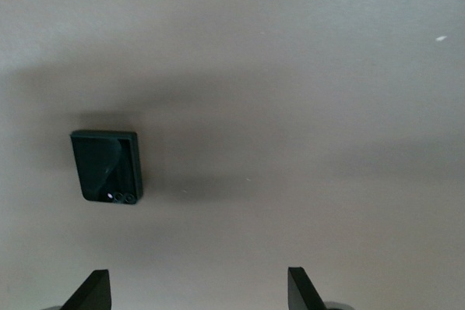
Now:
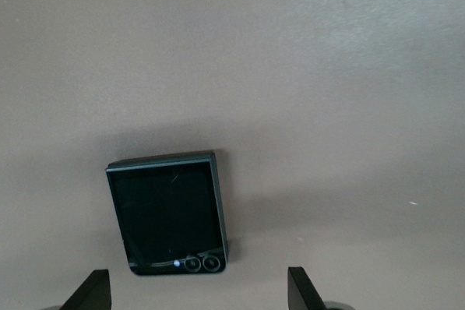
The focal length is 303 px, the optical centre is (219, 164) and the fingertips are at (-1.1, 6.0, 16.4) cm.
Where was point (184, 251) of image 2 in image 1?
[114, 189]
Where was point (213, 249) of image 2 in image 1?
[130, 189]
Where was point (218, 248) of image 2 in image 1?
[133, 189]
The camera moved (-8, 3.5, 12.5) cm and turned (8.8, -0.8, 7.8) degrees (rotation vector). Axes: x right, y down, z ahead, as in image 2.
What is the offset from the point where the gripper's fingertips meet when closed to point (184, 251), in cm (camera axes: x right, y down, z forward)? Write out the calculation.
Match in image 1: (114, 189)
Lens distortion: small
Corrected for the turn = (114, 189) rotated by (-8.8, 0.8, -7.8) degrees = (123, 251)
Shift in x = 123 - 184 = -61 px
Pixels from centre = 123 - 219 = -96 px
Depth = (focal length · move right - pixels from centre · move ahead) / shift = (303 · (-8) - (-96) · 12.5) / (-61) = (-2424 - (-1200)) / (-61) = -1224 / (-61) = 20.1 cm
Right of the camera = (x - centre x) · depth / focal length = (184 - 219) · 20.1 / 303 = -2.3 cm
Down from the camera = (y - centre y) · depth / focal length = (251 - 164) · 20.1 / 303 = 5.8 cm
From the fingertips = (right, down, depth) - fingertips = (-2.3, 5.8, 20.1) - (-1.1, 6.0, 16.4) = (-1.2, -0.2, 3.7) cm
Would closing now pinch that exact spot? no
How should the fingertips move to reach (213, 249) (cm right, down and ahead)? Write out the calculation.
Match in image 1: (130, 189)
Lens distortion: small
Corrected for the turn = (130, 189) rotated by (-8.8, 0.8, -7.8) degrees = (140, 249)
Shift in x = 140 - 213 = -73 px
Pixels from centre = 140 - 219 = -79 px
Depth = (focal length · move right - pixels from centre · move ahead) / shift = (303 · (-8) - (-79) · 12.5) / (-73) = (-2424 - (-987.5)) / (-73) = -1436.5 / (-73) = 19.7 cm
Right of the camera = (x - centre x) · depth / focal length = (213 - 219) · 19.7 / 303 = -0.4 cm
Down from the camera = (y - centre y) · depth / focal length = (249 - 164) · 19.7 / 303 = 5.5 cm
From the fingertips = (right, down, depth) - fingertips = (-0.4, 5.5, 19.7) - (-1.1, 6.0, 16.4) = (0.7, -0.5, 3.3) cm
Would closing now pinch that exact spot? no
